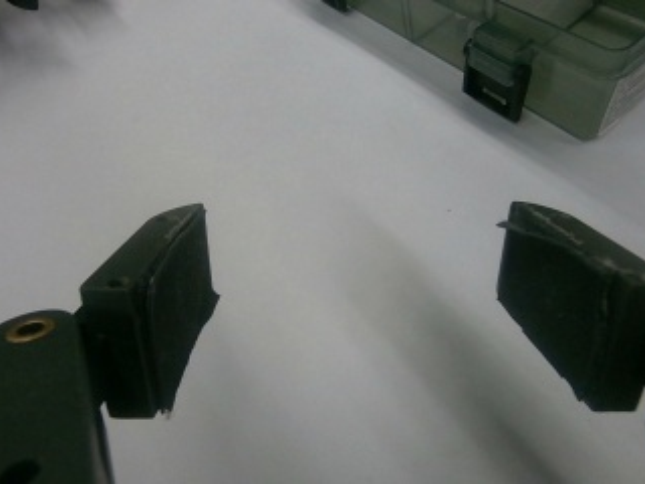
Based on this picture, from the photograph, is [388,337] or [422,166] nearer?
[388,337]

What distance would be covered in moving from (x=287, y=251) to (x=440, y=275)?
0.196ft

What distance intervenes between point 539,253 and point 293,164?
128 mm

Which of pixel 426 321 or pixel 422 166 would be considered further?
pixel 422 166

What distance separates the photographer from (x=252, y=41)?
0.820 feet

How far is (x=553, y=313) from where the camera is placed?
0.084m

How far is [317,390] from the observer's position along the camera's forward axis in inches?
5.68

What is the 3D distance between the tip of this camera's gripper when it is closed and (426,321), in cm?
4.6

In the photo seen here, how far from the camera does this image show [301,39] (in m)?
0.239

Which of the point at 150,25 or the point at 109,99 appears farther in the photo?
the point at 150,25

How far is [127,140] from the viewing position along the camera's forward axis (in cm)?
23.8

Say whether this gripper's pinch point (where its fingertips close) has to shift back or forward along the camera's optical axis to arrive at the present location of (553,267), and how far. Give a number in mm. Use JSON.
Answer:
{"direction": "back", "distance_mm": 29}

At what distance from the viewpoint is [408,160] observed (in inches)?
7.06

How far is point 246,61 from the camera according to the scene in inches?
9.55

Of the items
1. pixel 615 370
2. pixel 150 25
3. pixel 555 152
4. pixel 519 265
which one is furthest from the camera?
pixel 150 25

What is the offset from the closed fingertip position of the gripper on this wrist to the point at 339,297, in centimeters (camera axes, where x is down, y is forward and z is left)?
(1.4, 4.6, 0.3)

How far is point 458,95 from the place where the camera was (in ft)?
0.620

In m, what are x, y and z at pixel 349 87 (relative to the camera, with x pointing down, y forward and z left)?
(-0.074, 0.210, -0.013)

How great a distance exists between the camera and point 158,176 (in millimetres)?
217

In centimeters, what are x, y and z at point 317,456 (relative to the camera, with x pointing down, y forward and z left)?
(6.6, 13.4, 0.1)

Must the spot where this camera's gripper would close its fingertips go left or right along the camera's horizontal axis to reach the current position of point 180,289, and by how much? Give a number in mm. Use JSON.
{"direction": "left", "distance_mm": 36}

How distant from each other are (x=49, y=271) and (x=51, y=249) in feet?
0.043

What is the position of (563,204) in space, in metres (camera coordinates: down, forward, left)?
(-0.013, 0.152, -0.084)

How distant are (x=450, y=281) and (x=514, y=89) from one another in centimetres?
7.4

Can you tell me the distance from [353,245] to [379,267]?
0.014m

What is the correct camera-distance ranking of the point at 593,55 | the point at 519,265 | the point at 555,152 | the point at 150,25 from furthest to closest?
the point at 150,25 → the point at 555,152 → the point at 593,55 → the point at 519,265

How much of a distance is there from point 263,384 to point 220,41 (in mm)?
204
